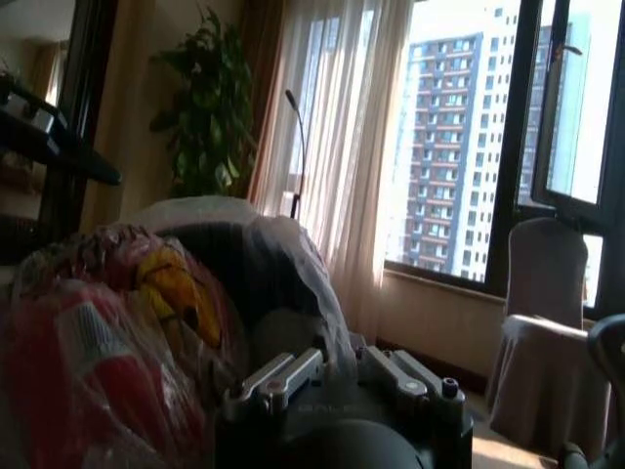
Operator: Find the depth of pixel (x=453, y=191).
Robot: roughly 2.32 metres
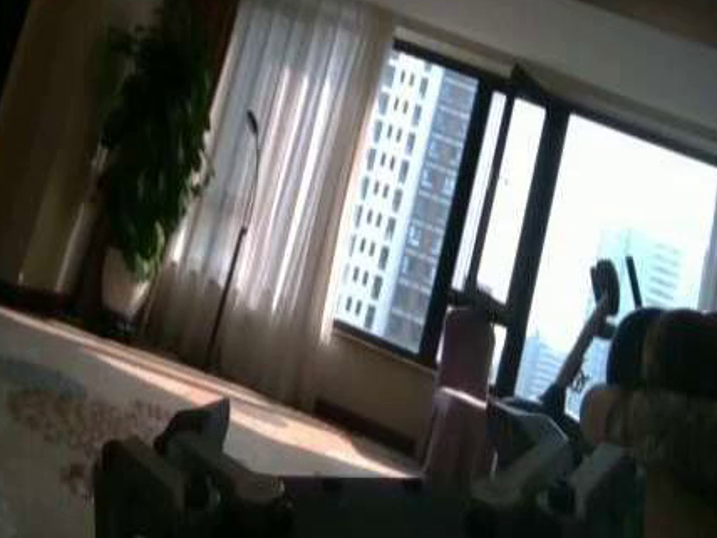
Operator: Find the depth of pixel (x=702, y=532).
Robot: roughly 1.49 metres
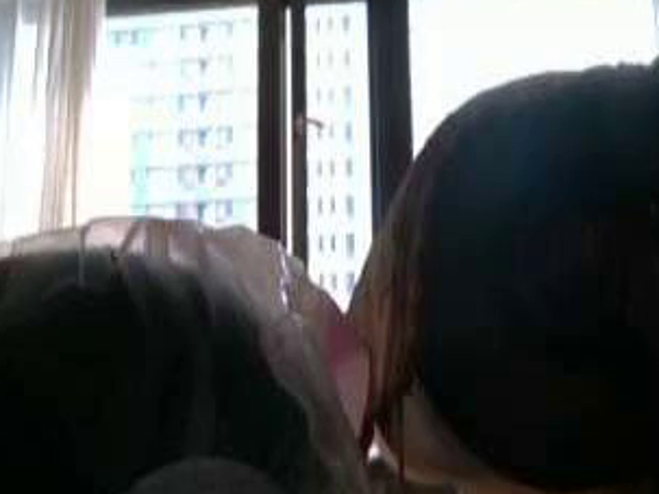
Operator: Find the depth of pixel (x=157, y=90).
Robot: roughly 3.51 metres
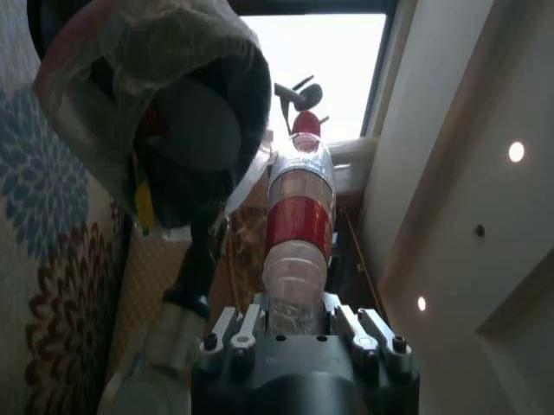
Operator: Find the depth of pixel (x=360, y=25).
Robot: roughly 2.98 metres
